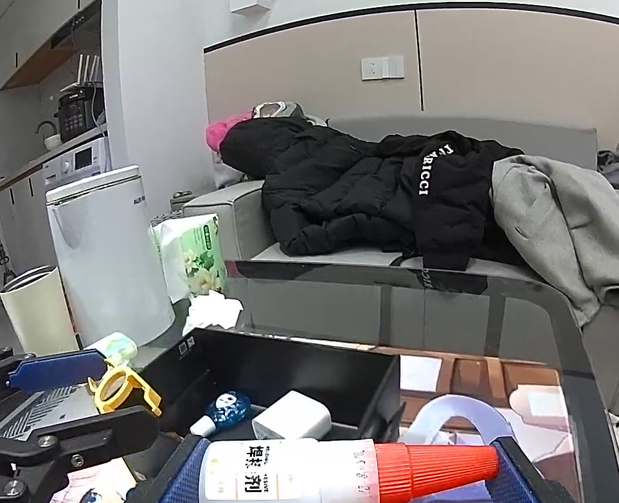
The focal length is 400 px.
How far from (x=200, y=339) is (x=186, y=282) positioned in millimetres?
275

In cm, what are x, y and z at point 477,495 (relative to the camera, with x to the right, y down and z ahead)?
(10.8, 15.3, 20.0)

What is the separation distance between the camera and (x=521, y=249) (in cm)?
76.3

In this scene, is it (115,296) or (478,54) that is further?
(478,54)

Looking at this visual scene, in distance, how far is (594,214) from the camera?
69.4 cm

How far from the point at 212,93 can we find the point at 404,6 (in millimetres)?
986

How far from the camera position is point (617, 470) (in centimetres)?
18.9

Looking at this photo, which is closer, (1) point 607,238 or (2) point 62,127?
(1) point 607,238

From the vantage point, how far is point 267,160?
120.8cm

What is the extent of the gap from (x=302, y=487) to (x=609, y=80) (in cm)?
160.7

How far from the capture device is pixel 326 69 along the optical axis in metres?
1.55

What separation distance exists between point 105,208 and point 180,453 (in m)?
0.40

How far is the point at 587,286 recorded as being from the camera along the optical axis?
686 mm

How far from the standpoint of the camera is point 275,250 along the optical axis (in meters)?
1.10

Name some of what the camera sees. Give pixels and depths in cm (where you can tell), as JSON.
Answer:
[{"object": "box", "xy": [376, 389]}, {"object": "red cap", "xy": [426, 471], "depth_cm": 8.8}]

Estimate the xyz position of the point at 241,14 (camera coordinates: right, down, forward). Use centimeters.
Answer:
(-35.8, -119.8, 168.7)

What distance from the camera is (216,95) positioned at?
5.982 feet

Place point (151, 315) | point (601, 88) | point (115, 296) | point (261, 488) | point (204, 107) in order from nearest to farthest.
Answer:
point (261, 488), point (115, 296), point (151, 315), point (601, 88), point (204, 107)
